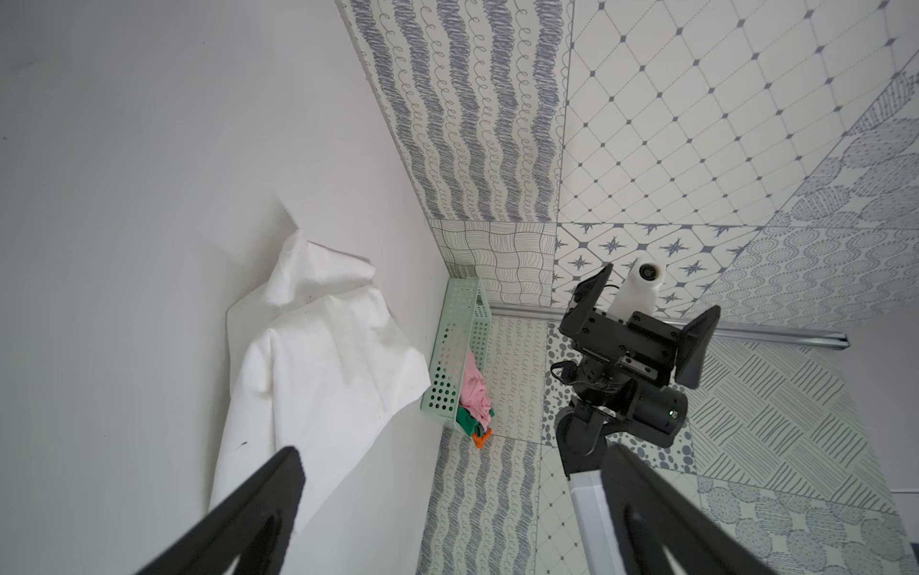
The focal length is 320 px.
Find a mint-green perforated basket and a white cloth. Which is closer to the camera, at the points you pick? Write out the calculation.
Mint-green perforated basket: at (464, 328), depth ~ 75.2 cm
White cloth: at (330, 370), depth ~ 31.1 cm
Compare the depths: 31.1 < 75.2
Closer to the camera: white cloth
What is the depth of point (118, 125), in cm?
19.0
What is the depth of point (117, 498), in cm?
19.9
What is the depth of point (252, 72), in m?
0.27
